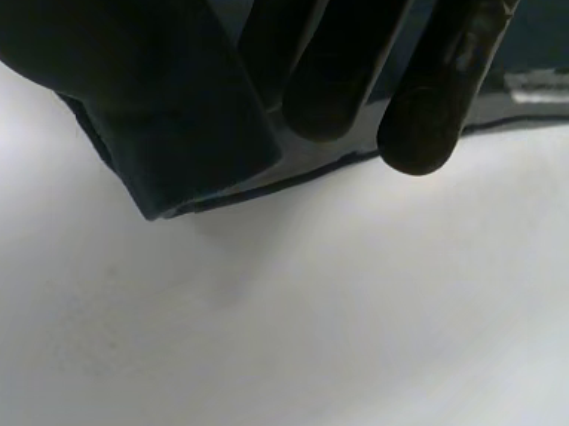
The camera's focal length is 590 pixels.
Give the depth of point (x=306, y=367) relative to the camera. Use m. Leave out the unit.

0.29

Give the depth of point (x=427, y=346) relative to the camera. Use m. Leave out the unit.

0.30

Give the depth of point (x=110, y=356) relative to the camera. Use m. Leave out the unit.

0.27

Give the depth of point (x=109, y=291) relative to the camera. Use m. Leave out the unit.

0.27

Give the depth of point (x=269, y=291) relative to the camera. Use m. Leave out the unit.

0.29

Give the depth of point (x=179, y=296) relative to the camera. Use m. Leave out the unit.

0.28

